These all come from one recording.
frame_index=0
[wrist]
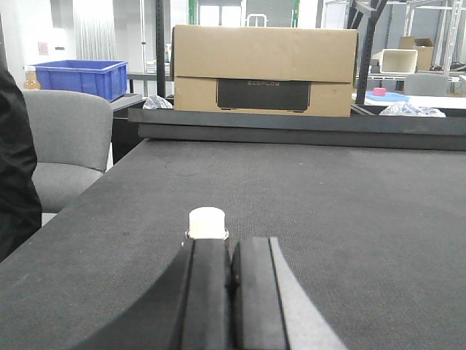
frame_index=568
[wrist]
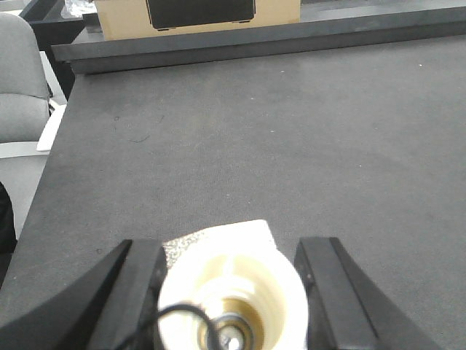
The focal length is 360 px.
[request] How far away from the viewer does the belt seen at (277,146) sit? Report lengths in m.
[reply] 0.661
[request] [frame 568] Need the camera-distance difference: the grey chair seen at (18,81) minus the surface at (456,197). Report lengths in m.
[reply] 0.428
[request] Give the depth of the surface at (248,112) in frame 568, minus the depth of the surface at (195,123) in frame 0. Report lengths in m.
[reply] -0.148
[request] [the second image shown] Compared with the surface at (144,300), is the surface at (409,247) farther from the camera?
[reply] Yes
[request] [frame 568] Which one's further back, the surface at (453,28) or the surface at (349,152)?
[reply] surface at (453,28)
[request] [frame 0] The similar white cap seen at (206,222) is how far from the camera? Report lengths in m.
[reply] 0.376
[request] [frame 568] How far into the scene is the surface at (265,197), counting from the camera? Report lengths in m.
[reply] 0.574
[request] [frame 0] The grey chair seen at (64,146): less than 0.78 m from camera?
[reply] No
